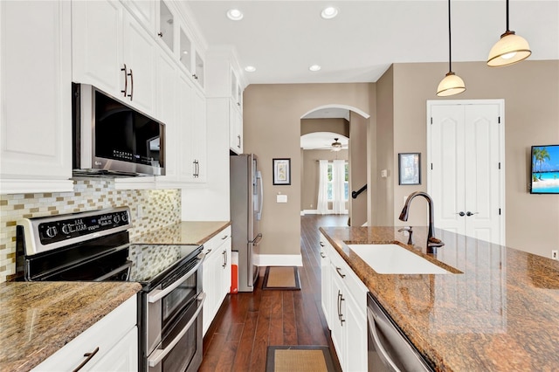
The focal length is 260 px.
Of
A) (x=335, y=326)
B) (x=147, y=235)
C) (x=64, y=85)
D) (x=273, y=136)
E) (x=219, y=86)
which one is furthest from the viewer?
(x=273, y=136)

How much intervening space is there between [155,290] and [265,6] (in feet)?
8.15

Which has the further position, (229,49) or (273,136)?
(273,136)

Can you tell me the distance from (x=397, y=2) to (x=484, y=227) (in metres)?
3.01

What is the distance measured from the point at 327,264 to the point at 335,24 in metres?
2.38

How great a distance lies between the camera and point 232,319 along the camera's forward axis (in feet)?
8.39

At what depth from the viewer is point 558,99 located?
3492 mm

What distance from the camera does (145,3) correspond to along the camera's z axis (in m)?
1.74

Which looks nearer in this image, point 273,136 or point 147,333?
point 147,333

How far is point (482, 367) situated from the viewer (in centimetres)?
54

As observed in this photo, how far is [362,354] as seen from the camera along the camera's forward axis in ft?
3.89

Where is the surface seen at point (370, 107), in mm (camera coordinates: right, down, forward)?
(1491, -1277, 4234)

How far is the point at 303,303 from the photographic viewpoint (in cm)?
287

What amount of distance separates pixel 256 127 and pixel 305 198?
765cm

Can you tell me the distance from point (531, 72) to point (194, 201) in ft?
15.7

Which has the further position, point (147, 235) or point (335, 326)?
point (147, 235)

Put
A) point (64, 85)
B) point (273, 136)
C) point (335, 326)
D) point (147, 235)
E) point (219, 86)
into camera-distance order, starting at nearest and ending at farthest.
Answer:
point (64, 85)
point (335, 326)
point (147, 235)
point (219, 86)
point (273, 136)

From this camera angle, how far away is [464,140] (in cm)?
350

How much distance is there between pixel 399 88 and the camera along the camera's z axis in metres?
3.54

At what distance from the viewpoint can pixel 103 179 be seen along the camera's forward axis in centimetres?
170

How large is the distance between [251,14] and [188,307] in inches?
102

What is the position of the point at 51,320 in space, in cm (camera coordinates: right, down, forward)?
(-71, 42, 80)

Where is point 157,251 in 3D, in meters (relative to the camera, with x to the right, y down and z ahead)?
(-0.80, 0.43, 1.69)
